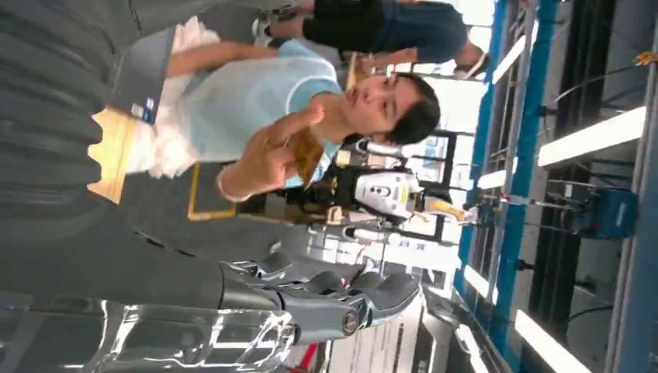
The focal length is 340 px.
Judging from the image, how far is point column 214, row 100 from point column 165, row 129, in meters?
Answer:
0.161 meters
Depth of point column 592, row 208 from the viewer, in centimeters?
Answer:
158.6 centimeters
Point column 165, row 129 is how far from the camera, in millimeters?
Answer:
910 millimeters
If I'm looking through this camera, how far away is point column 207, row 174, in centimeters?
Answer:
220.3 centimeters
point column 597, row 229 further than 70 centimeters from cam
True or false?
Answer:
true
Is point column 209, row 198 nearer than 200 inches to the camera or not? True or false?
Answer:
true
